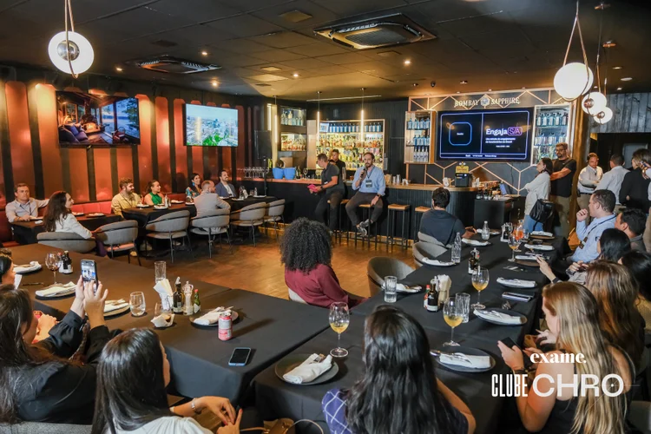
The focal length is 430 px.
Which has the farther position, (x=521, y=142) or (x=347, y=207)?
(x=521, y=142)

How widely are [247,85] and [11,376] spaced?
28.0ft

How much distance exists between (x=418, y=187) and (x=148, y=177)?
575 centimetres

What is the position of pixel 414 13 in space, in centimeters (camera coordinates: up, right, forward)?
(213, 93, 446)

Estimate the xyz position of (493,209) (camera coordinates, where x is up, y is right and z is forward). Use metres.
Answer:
(0.14, 3.11, 7.89)

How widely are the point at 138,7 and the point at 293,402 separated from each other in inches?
168

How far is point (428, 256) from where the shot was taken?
14.4ft

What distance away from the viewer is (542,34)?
5145mm

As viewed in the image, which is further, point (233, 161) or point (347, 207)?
point (233, 161)

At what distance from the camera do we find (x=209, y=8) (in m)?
4.35

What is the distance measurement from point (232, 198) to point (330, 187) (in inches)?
83.0

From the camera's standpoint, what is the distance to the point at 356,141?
12.2 metres

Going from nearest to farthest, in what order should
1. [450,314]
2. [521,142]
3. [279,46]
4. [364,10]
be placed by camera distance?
[450,314] < [364,10] < [279,46] < [521,142]

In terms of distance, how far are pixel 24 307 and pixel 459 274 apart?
9.18 feet

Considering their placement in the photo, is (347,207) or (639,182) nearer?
(639,182)

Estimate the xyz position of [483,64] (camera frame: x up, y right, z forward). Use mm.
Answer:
(2500, 2586, 6996)

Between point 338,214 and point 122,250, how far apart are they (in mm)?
4269

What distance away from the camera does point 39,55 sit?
255 inches

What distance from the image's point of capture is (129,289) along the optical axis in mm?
3025

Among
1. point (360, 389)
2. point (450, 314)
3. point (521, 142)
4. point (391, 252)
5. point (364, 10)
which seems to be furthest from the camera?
point (521, 142)

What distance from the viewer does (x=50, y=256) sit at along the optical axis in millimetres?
3191

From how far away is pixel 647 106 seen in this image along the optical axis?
9.87 metres

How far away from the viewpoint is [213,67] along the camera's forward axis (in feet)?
23.6
